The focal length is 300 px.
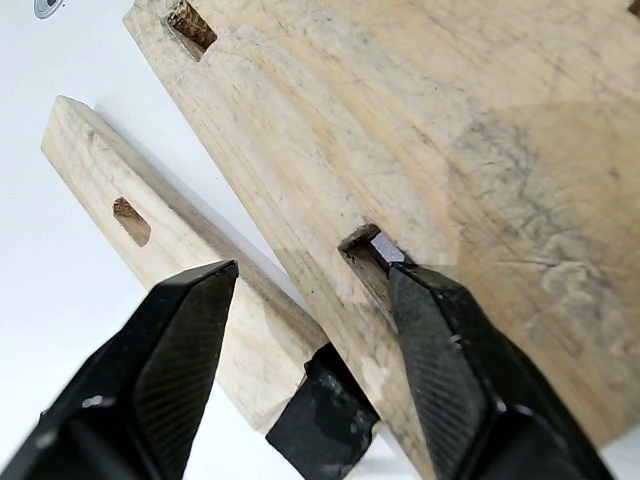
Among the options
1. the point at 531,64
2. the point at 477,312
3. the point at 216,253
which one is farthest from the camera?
the point at 216,253

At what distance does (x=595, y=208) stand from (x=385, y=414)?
0.081 meters

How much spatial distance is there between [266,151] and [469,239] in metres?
0.077

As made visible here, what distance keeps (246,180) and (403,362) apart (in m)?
0.085

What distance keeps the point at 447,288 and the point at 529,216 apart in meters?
0.033

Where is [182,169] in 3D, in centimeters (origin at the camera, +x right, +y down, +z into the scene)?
(-7.1, -4.5, 15.7)

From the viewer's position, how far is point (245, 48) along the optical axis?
0.123 metres

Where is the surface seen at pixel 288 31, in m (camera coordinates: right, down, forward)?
(-0.012, -0.087, 0.117)

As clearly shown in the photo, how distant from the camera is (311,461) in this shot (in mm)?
102

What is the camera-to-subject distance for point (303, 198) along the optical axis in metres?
0.107

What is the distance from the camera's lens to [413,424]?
0.279 feet

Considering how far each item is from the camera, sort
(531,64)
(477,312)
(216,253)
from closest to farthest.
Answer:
(477,312), (531,64), (216,253)

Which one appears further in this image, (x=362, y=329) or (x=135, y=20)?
(x=135, y=20)

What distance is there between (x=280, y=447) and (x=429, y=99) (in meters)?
0.126

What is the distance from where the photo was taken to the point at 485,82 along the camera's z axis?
0.096 metres

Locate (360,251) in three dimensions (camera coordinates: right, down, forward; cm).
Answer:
(1.4, -0.1, 10.3)

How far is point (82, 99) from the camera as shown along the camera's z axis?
188mm

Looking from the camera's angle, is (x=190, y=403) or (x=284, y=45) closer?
(x=190, y=403)

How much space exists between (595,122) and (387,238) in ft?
0.211

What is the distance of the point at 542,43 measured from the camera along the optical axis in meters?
0.090

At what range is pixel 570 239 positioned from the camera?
78 mm

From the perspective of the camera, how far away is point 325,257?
0.101 m
